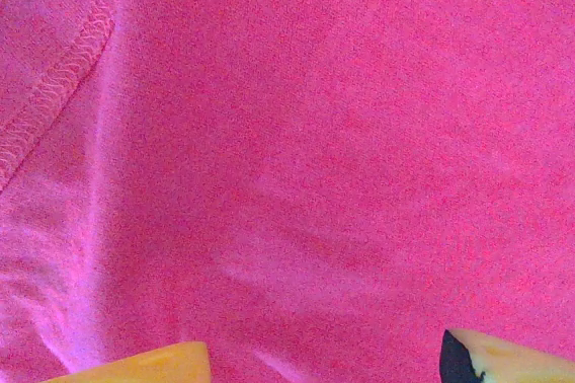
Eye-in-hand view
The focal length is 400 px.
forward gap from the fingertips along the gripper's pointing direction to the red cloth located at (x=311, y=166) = 4.6 cm
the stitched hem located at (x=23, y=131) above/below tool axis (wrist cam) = 4.2 cm up
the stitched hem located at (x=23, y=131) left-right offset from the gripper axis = 8.5 cm left
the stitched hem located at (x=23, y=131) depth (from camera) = 11.2 cm
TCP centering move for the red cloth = 0.4 cm left and 2.9 cm up
